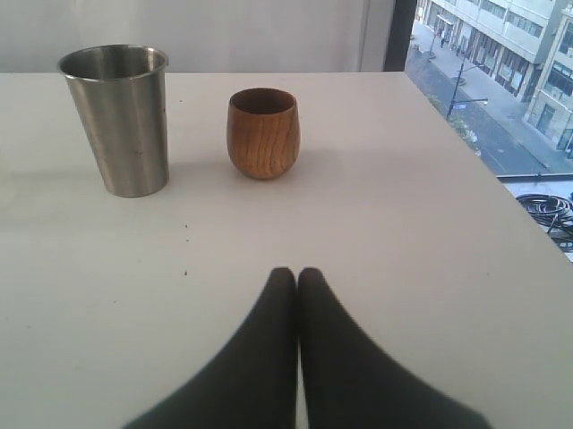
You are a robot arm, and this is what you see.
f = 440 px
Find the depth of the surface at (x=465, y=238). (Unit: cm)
40.1 cm.
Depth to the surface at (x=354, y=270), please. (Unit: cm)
35.7 cm.
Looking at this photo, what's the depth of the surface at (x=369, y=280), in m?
0.348 m.
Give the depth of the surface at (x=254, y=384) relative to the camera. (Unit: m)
0.066 m.
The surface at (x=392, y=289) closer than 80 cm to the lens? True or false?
True.
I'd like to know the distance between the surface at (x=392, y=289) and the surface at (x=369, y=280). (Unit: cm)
1.9 cm.
